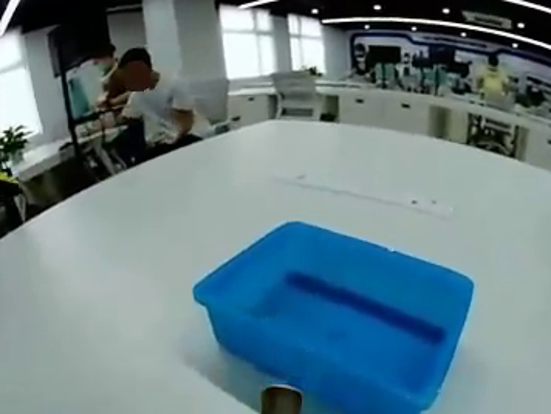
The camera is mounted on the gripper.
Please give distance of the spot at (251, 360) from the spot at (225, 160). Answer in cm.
56.7 cm.
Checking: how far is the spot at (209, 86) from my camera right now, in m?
2.135 m.
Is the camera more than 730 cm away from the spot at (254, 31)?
Nope.
